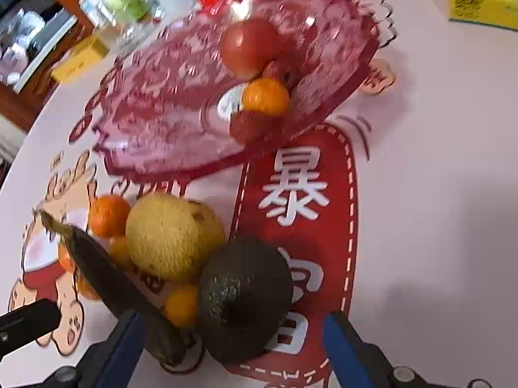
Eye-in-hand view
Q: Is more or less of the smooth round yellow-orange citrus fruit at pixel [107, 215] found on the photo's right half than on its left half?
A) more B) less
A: B) less
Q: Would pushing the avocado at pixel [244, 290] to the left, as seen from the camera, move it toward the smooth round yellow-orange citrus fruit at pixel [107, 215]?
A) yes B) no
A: A) yes
